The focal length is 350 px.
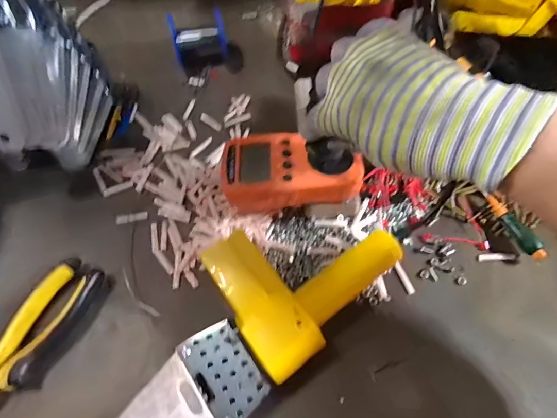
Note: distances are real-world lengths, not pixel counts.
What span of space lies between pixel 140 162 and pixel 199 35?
0.606 feet

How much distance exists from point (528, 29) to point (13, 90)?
0.569 meters

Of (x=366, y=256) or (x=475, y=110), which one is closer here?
(x=475, y=110)

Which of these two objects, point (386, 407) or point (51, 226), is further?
point (51, 226)

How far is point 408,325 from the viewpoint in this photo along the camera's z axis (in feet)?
1.017

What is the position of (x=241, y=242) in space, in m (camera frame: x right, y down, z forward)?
(-0.030, 0.027, 0.288)

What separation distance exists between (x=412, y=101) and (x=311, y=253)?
0.578ft

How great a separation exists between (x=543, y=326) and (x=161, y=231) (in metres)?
0.366

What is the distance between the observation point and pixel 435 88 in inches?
7.85

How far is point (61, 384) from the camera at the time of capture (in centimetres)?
28.5

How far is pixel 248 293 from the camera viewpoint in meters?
0.271

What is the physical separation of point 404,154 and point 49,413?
0.326m

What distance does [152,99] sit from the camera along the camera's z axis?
1.435 ft

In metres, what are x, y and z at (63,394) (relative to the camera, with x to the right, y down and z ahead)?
(-0.172, 0.148, 0.284)

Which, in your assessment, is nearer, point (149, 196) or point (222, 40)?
point (149, 196)

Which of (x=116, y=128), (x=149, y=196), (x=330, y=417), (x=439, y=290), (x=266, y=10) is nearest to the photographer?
(x=330, y=417)

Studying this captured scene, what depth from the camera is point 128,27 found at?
51.2 centimetres

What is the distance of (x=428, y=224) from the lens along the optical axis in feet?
1.172

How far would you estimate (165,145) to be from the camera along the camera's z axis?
1.331 ft

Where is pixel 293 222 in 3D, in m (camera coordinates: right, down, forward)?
(0.016, 0.014, 0.353)

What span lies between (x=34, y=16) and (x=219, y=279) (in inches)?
10.63

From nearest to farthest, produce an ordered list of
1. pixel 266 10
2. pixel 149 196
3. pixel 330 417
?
pixel 330 417
pixel 149 196
pixel 266 10

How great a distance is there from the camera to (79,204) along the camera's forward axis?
0.367 meters
